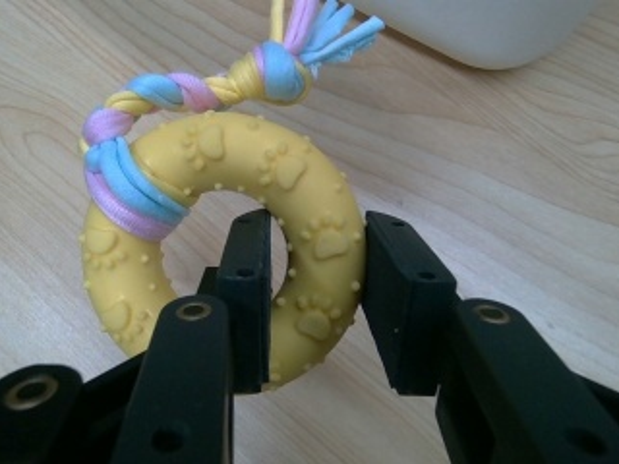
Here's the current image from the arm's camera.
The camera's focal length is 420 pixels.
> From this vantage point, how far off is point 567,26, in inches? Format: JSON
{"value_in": 6.8}
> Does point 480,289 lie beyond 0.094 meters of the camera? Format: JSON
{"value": true}
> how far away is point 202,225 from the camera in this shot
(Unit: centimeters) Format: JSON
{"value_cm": 17.3}
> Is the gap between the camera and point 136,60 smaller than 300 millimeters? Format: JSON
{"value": true}
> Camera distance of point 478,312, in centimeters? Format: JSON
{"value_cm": 7.4}
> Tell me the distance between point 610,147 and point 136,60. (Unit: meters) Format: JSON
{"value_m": 0.217}
